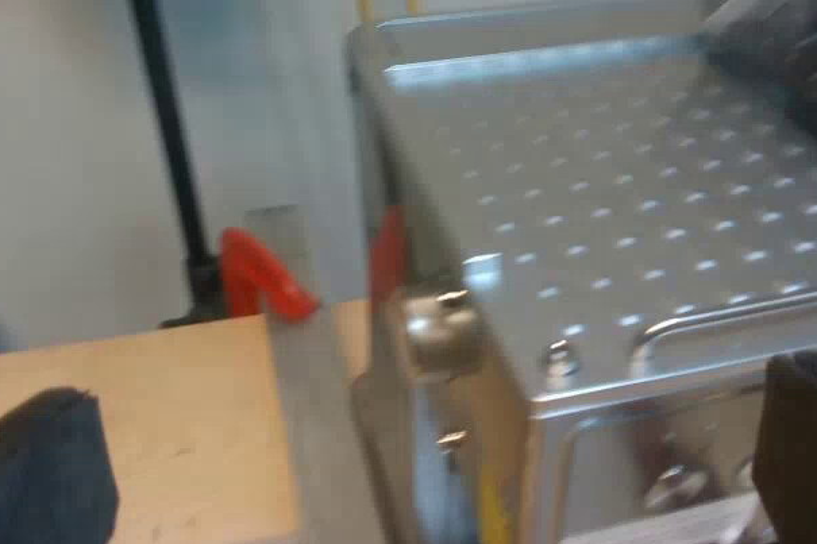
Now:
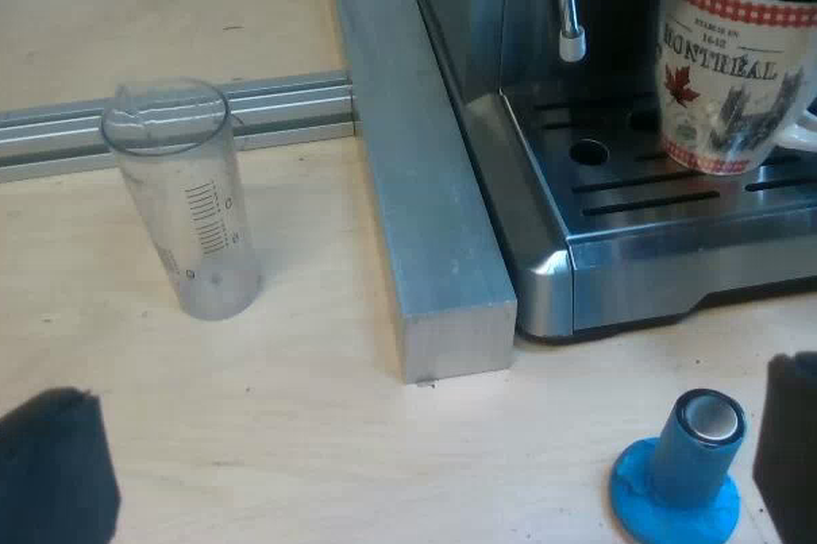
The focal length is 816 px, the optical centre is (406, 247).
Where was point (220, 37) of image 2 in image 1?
[172, 464]
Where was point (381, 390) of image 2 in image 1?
out of view
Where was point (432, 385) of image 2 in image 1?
out of view
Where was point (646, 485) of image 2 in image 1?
out of view
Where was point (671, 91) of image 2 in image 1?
out of view
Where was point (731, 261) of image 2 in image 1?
out of view
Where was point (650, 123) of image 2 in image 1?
out of view
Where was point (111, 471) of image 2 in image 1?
on the gripper
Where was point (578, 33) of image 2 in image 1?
out of view
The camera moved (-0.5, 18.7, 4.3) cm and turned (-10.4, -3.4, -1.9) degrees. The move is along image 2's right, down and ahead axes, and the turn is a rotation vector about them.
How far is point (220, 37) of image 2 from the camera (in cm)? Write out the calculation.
Match in image 1: (172, 464)
Lens distortion: small
Corrected for the turn = (172, 464) rotated by (10.4, 3.4, 1.9) degrees = (225, 302)
Shift in y = 302 - 37 = 265 px
Pixels from centre = 302 - 247 = 55 px
Depth = (focal length · move down - pixels from centre · move ahead) / shift = (816 · 18.7 - 55 · 4.3) / 265 = (15259.2 - 236.5) / 265 = 15022.7 / 265 = 56.7 cm
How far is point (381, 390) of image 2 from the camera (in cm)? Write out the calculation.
Match in image 1: out of view, so can't triangulate
Depth by eye ≈ 37.1 cm
